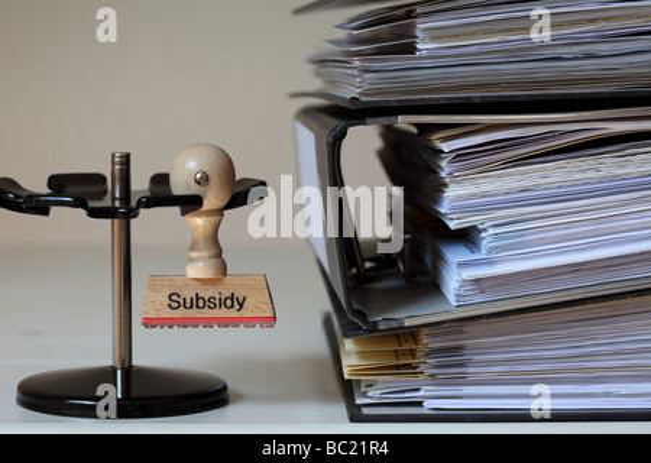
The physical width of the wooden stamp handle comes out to 1.0 inches.
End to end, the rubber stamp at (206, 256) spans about 3.1 inches.
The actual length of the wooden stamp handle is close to 2.3 inches.
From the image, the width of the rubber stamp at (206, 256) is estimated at 2.0 inches.
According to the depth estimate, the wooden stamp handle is 28.6 inches from the camera.
